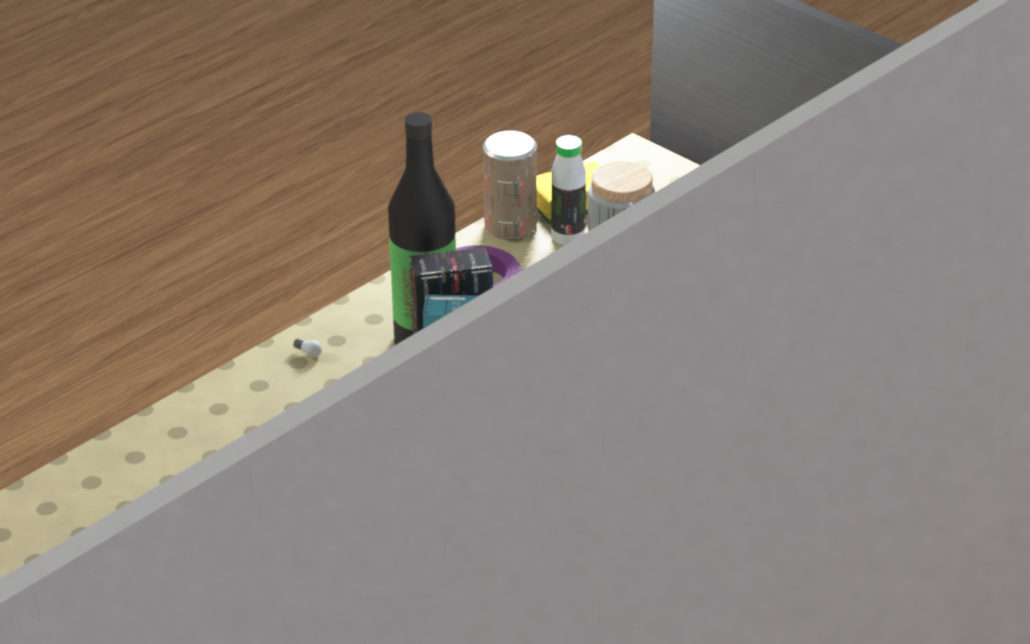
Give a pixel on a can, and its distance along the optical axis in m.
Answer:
(509, 184), 2.921 m

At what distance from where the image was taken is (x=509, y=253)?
9.527 ft

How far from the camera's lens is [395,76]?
464.5 centimetres

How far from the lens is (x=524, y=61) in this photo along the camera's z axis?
4690mm

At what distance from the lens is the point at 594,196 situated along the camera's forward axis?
2828 millimetres

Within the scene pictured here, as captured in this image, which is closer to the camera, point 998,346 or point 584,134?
point 998,346

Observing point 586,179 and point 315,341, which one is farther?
point 586,179

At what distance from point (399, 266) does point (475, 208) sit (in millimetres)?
1562

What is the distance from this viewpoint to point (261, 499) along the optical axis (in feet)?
5.71

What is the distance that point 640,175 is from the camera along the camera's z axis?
2.83 m

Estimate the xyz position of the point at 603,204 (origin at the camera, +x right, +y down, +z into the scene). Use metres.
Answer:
(0.104, -0.138, 2.817)

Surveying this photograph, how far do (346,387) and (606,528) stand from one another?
16.53 inches

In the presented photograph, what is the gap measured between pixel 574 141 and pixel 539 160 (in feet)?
4.89

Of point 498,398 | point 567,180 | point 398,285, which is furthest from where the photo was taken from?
point 567,180

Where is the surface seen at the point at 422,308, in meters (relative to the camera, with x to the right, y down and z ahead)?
(-0.101, -0.014, 2.606)

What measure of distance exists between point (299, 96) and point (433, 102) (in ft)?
0.85

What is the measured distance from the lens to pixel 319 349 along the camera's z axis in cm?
276.6

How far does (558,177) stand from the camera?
290.9 centimetres
